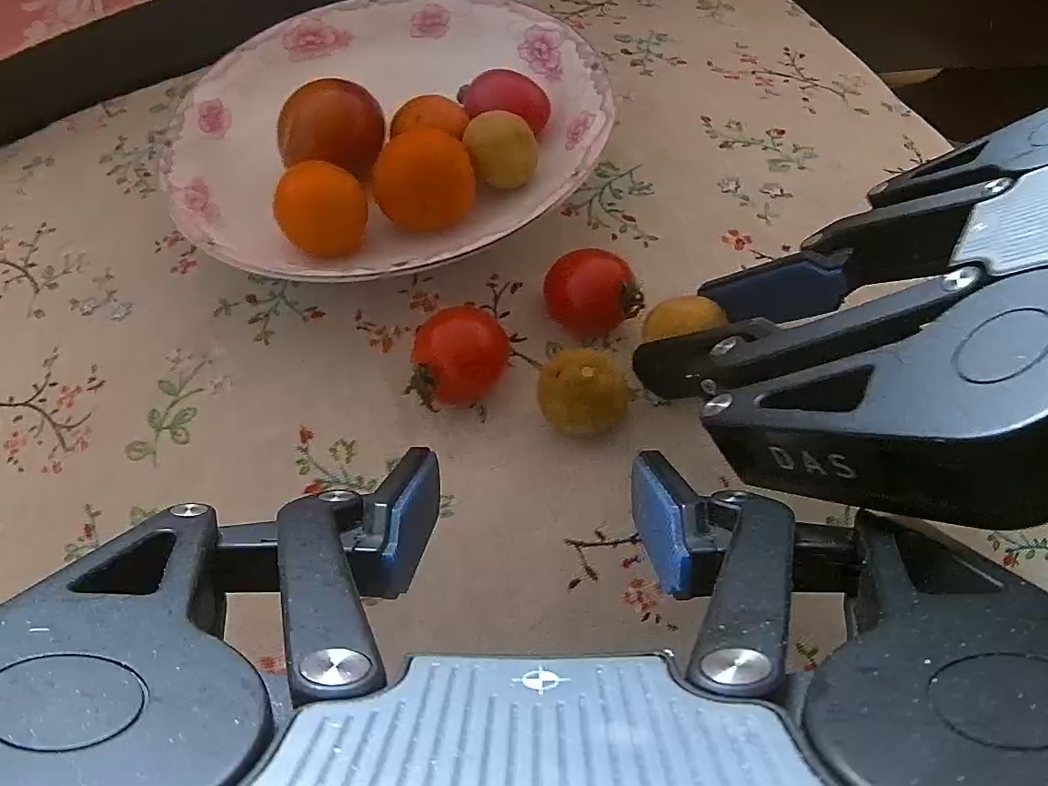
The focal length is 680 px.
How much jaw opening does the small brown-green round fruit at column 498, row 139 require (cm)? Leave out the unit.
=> 2.4
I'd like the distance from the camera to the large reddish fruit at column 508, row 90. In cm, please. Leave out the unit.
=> 25.2
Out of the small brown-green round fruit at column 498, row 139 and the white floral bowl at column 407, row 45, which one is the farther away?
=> white floral bowl
